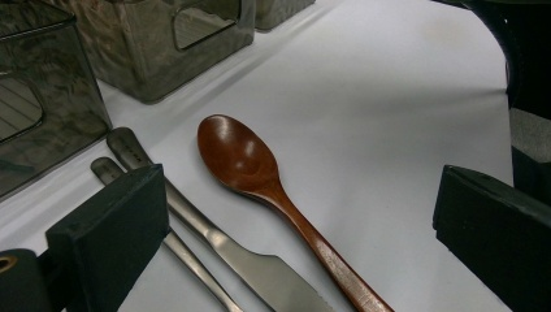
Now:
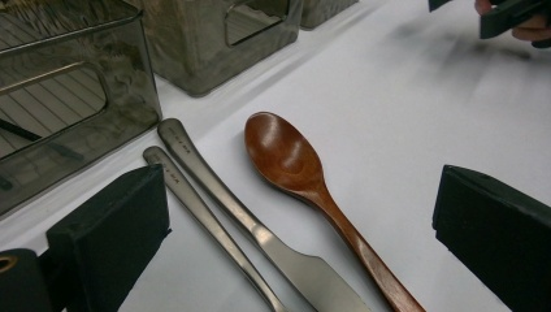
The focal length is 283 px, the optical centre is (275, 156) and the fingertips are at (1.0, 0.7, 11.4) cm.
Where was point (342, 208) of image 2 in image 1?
[297, 205]
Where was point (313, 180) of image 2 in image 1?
[269, 179]
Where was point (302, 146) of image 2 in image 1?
[256, 146]
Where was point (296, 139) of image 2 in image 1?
[250, 140]
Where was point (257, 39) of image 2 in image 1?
[211, 42]
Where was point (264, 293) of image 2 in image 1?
[219, 297]
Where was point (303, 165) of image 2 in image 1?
[259, 166]
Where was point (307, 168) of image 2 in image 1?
[263, 168]
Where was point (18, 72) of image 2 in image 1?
out of view
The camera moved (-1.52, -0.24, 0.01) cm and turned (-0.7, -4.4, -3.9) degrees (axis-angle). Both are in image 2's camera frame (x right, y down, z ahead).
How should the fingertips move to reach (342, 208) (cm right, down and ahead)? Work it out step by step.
In image 1: (297, 205)
Lens distortion: small
Without the rotation = (297, 205) rotated by (0.7, 4.4, 3.9) degrees = (316, 204)
Disparity in x = 316 - 342 = -26 px
Pixels from centre = 316 - 275 = 41 px
Depth = (focal length * move right - pixels from centre * move ahead) / disparity = (283 * (-1.52) - 41 * 0.01) / (-26) = (-430.16 - 0.41) / (-26) = -430.57 / (-26) = 16.6 cm
Right of the camera = (x - centre x) * depth / focal length = (342 - 275) * 16.6 / 283 = 3.9 cm
Down from the camera = (y - centre y) * depth / focal length = (208 - 156) * 16.6 / 283 = 3.1 cm
Offset = (right, down, depth) - fingertips = (3.9, 3.1, 16.6) - (1.0, 0.7, 11.4) = (2.9, 2.4, 5.2) cm
Between the fingers? no
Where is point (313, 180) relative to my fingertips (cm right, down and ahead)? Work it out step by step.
In image 1: (269, 179)
Lens distortion: small
Without the rotation = (269, 179) rotated by (0.7, 4.4, 3.9) degrees = (289, 176)
Disparity in x = 289 - 313 = -24 px
Pixels from centre = 289 - 275 = 14 px
Depth = (focal length * move right - pixels from centre * move ahead) / disparity = (283 * (-1.52) - 14 * 0.01) / (-24) = (-430.16 - 0.14) / (-24) = -430.3 / (-24) = 17.9 cm
Right of the camera = (x - centre x) * depth / focal length = (313 - 275) * 17.9 / 283 = 2.4 cm
Down from the camera = (y - centre y) * depth / focal length = (180 - 156) * 17.9 / 283 = 1.5 cm
Offset = (right, down, depth) - fingertips = (2.4, 1.5, 17.9) - (1.0, 0.7, 11.4) = (1.4, 0.8, 6.5) cm
Between the fingers? no
